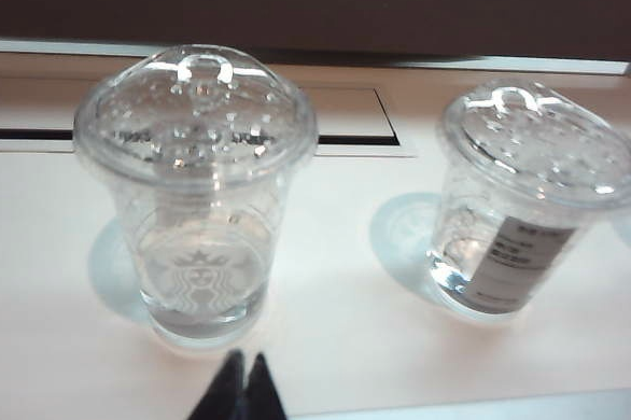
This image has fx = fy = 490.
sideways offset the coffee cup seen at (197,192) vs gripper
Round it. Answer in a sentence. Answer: I need to move sideways to line up with the coffee cup seen at (197,192), and the move is 3 cm left.
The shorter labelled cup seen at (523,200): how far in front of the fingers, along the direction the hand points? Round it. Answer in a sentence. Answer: The fingertips would draw level with the shorter labelled cup seen at (523,200) after a forward move of 12 cm.
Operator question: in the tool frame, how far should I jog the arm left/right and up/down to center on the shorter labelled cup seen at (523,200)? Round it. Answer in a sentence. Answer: In the gripper's frame, pointing the fingers straight at the shorter labelled cup seen at (523,200) calls for a shift of 11 cm right and 4 cm down.
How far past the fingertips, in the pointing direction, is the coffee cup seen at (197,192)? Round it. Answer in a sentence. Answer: The forward offset of the coffee cup seen at (197,192) from the gripper's fingertips along the tool axis is 8 cm.
